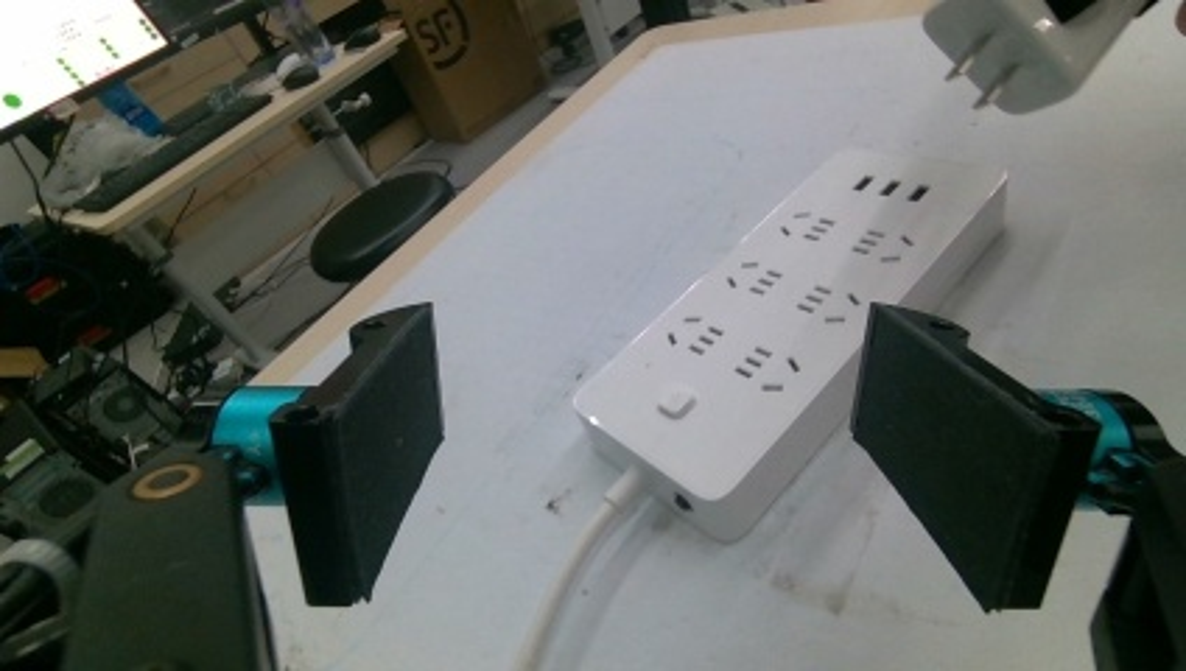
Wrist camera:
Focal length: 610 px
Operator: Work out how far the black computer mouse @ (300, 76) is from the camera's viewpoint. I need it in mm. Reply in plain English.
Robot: 1340 mm, roughly.
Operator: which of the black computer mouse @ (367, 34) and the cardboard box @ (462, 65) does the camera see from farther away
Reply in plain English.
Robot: The cardboard box sits farther back.
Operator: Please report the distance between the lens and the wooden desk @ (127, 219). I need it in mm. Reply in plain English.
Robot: Around 1102 mm.
